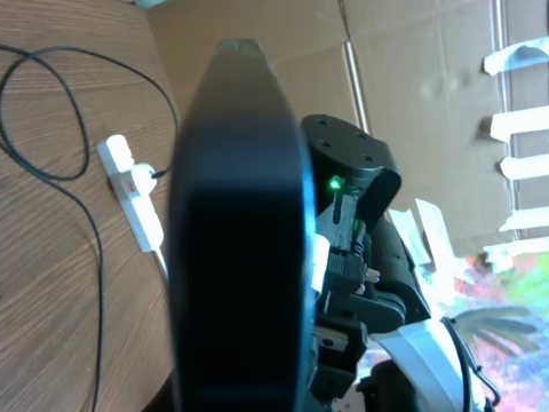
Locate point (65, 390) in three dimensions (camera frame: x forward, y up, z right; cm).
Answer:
(41.6, -21.9, -24.7)

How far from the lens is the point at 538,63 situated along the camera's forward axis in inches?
32.80

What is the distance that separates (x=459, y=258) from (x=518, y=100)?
1.335 feet

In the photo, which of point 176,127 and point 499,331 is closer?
point 176,127

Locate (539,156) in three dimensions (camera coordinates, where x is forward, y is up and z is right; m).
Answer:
(0.903, 0.114, 0.605)

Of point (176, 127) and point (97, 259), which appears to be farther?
point (176, 127)

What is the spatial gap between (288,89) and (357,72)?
6.25 inches

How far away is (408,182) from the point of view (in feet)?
3.130

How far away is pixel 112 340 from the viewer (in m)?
0.514

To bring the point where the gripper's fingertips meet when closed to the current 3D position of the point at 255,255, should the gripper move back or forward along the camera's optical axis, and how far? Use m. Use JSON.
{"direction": "back", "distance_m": 0.046}

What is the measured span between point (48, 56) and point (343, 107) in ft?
2.041

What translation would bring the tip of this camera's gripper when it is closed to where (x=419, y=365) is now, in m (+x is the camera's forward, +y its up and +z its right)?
(0.247, -0.109, 0.138)

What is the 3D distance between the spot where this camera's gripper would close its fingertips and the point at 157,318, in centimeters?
60.0

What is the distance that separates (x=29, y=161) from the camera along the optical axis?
436 mm

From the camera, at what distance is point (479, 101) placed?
869 millimetres

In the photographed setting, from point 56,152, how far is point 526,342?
4.167ft

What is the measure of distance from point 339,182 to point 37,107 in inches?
17.66

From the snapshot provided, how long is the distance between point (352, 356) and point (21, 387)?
1.186 feet

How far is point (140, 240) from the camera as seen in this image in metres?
0.630

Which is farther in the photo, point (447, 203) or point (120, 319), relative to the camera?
point (447, 203)

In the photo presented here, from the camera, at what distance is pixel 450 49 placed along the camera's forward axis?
0.833 m

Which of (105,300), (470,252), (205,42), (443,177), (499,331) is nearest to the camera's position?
(105,300)

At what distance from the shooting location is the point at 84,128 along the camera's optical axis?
1.815 ft

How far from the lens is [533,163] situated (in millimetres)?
910

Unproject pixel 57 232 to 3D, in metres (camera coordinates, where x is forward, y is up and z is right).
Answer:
(0.458, -0.035, -0.281)

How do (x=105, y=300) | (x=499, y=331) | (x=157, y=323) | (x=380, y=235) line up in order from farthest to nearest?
(x=499, y=331) → (x=157, y=323) → (x=105, y=300) → (x=380, y=235)

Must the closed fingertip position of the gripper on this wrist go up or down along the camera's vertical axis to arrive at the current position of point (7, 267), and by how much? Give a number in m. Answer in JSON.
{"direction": "down", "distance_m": 0.033}
